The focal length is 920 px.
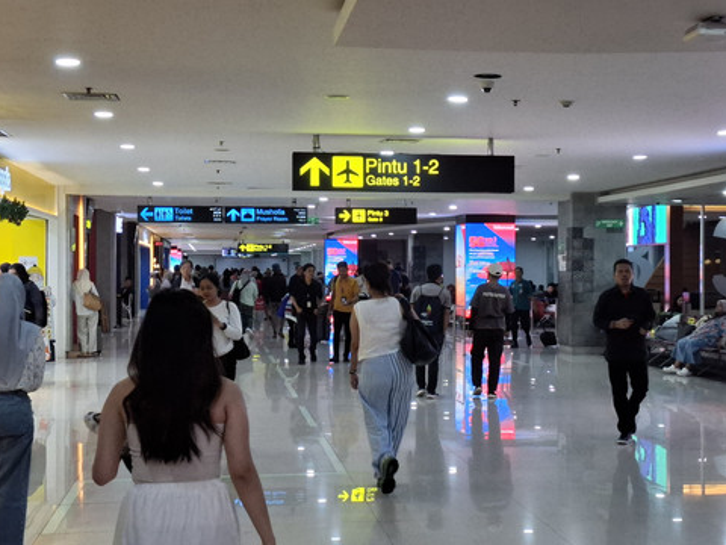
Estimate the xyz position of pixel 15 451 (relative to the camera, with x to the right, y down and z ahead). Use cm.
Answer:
(-168, 87, 455)

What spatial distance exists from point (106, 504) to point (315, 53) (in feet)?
11.4

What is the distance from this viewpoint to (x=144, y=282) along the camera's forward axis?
3525 cm

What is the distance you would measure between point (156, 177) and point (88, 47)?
9294 mm

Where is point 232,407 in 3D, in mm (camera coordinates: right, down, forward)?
(-367, 381, 2612)

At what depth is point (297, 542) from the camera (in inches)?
200

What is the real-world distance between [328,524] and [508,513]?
114cm

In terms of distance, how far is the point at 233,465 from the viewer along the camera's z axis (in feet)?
8.65

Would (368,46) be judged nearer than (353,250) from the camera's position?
Yes

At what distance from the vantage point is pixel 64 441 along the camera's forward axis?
831 centimetres

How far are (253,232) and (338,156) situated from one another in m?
25.7

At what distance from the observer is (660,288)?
22.9m

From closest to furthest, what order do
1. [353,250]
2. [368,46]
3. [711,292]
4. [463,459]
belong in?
1. [368,46]
2. [463,459]
3. [711,292]
4. [353,250]

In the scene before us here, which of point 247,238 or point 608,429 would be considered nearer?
point 608,429

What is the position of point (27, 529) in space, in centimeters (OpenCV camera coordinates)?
(-195, 149, 546)

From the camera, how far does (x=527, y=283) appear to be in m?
20.3

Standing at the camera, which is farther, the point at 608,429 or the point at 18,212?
the point at 18,212

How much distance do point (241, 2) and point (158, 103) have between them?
3.58 metres

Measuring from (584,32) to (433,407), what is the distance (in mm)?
5712

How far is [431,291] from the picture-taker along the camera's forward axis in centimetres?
1062

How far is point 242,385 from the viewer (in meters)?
12.2

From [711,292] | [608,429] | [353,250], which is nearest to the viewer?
[608,429]

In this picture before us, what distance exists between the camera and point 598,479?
21.9 feet
